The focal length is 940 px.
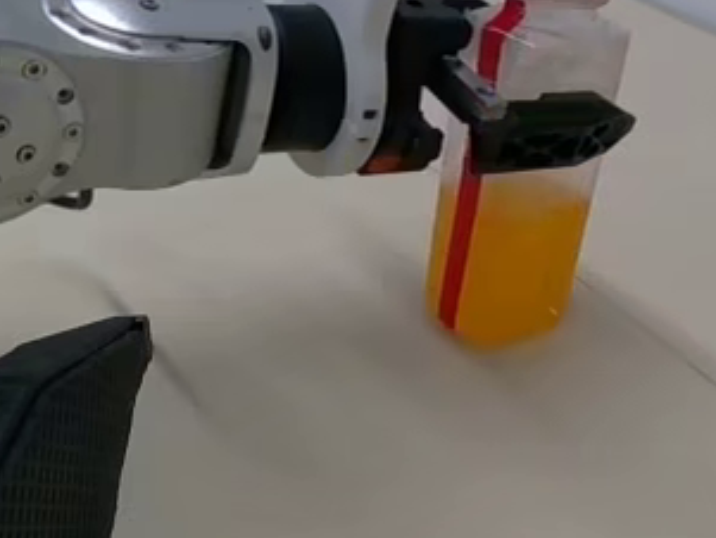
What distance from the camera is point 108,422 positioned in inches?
3.49

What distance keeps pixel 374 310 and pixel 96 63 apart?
0.178 meters

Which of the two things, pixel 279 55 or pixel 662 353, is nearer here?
pixel 279 55

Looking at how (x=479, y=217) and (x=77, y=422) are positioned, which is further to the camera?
(x=479, y=217)

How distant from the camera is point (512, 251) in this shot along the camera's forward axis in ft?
1.153

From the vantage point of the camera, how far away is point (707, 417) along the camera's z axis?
351mm

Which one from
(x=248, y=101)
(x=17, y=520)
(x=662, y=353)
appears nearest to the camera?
(x=17, y=520)

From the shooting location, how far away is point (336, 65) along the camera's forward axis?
0.294m

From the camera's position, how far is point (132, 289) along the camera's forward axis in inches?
15.31

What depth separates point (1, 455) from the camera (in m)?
0.068

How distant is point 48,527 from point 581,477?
273 mm

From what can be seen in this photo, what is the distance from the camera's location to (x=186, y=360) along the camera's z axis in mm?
353

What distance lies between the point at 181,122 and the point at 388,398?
0.132 metres

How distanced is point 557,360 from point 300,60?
0.164 m

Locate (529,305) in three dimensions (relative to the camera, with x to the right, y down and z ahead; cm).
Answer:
(6.9, 1.5, 37.2)

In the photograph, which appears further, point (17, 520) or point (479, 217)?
point (479, 217)

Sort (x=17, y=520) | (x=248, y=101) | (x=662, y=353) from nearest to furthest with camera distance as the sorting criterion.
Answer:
1. (x=17, y=520)
2. (x=248, y=101)
3. (x=662, y=353)

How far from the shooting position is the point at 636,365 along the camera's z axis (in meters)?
0.375

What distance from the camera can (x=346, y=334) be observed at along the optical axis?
375 mm

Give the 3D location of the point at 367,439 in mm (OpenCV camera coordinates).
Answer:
(4, 60, 327)

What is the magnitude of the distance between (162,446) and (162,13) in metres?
0.141

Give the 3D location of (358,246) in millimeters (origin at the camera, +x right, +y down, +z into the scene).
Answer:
(1, -10, 432)

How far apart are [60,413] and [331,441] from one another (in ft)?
0.830
